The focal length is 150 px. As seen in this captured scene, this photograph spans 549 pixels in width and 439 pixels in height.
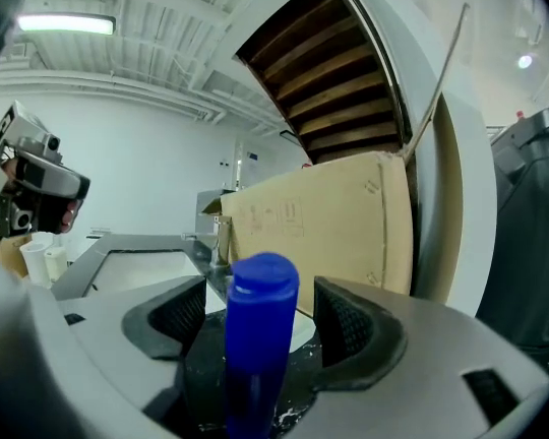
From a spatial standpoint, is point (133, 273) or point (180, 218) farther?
point (180, 218)

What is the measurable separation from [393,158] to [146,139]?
293.8 cm

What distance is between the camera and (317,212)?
24.2 centimetres

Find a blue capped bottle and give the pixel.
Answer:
(260, 351)

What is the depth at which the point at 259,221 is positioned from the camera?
14.34 inches

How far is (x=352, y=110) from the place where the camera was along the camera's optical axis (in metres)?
1.360

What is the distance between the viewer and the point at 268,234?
342 millimetres

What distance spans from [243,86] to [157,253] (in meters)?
2.553

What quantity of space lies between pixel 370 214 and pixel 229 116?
3298 mm

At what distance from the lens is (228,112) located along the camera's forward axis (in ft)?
7.429

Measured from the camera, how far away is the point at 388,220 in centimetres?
17.2

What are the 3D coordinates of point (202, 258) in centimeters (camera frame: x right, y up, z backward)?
(-27.9, -15.9, -56.4)

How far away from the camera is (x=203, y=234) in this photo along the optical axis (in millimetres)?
461

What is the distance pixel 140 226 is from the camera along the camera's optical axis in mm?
1924

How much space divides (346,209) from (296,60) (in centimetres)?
180.6

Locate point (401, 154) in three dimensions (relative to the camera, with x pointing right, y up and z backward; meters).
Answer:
(0.168, 0.079, -0.161)

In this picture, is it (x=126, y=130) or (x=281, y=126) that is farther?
(x=281, y=126)
